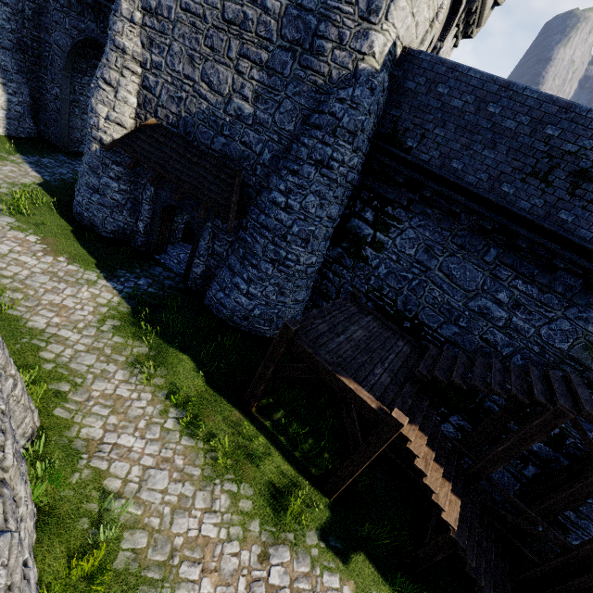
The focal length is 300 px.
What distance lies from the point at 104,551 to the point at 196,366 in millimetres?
4615

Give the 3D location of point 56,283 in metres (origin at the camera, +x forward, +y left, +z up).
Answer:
(9.83, 7.97, 0.45)

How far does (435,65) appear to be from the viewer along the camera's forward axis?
329 inches

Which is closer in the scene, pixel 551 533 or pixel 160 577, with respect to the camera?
pixel 160 577

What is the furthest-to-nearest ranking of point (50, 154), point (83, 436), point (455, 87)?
point (50, 154) > point (455, 87) > point (83, 436)

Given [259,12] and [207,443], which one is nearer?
[207,443]

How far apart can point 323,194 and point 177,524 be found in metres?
8.90

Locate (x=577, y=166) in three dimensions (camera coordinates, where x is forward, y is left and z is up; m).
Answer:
(7.21, -6.84, 3.17)

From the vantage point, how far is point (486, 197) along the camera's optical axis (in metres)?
8.27

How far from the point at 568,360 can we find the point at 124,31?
58.4 ft

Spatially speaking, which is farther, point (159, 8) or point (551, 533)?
point (159, 8)

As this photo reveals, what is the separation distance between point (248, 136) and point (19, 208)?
10.1m

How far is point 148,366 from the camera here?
8.27 m

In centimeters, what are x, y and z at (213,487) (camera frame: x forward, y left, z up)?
(663, 185, -428)

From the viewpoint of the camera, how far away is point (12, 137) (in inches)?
674

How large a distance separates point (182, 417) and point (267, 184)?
7555 millimetres

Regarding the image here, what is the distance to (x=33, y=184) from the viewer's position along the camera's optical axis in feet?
46.1

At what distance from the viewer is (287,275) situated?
10.3m

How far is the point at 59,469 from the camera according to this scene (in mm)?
5539

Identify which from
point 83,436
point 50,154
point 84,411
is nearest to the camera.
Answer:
point 83,436

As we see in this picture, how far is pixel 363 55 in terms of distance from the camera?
786 cm

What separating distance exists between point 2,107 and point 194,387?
20.3 m

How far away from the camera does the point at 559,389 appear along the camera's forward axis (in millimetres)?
6535
